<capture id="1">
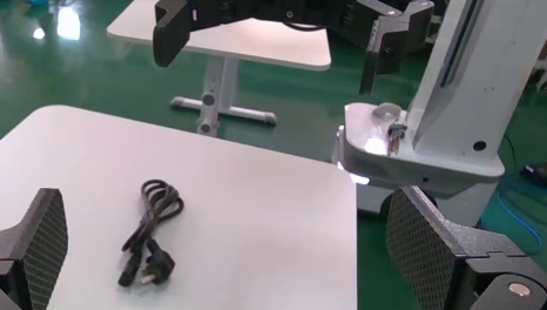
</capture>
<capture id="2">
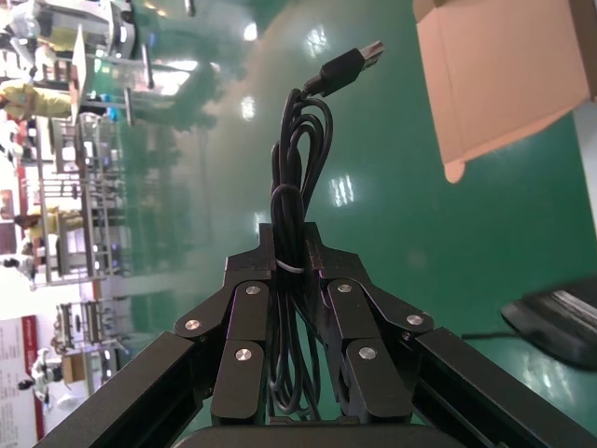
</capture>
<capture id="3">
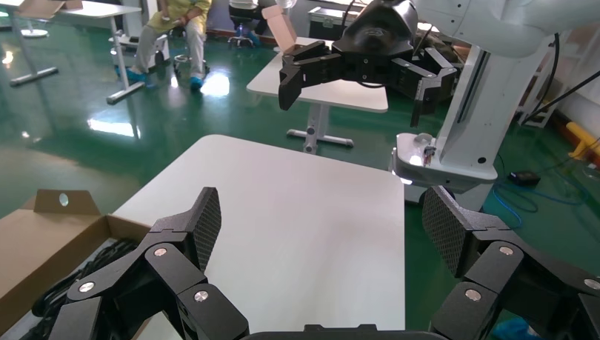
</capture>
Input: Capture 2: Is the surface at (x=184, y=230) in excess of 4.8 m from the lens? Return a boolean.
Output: False
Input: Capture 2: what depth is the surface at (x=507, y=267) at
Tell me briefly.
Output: It's roughly 0.6 m from the lens.
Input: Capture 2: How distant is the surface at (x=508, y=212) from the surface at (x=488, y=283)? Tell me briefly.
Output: Straight line: 0.1 m.
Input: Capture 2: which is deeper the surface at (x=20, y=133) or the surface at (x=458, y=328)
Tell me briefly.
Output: Probably the surface at (x=20, y=133).
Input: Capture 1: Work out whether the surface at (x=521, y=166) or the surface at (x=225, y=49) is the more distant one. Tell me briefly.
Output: The surface at (x=521, y=166) is the more distant one.
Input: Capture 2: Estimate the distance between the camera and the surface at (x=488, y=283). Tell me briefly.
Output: I'd say 0.6 m.
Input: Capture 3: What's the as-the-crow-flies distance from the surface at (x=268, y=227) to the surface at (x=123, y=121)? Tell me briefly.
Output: Straight line: 2.6 m.
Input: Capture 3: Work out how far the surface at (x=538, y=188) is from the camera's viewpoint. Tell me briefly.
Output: Somewhere near 2.5 m.
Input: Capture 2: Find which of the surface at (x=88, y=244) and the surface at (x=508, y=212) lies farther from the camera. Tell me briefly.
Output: The surface at (x=88, y=244) is more distant.
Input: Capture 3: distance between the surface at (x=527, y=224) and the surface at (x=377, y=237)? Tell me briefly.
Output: Best guess: 2.0 m.
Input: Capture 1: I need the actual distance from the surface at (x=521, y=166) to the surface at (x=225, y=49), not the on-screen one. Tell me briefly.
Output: Best guess: 2.1 m.
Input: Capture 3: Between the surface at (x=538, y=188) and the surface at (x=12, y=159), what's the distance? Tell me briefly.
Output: Straight line: 3.8 m.
